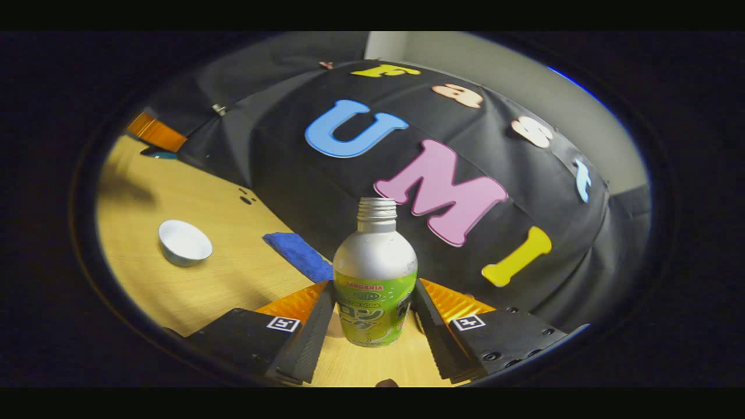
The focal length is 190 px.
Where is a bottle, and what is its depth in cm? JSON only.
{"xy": [376, 263], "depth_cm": 11.5}
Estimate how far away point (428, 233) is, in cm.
54.7
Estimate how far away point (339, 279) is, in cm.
12.3
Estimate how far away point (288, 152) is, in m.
0.528
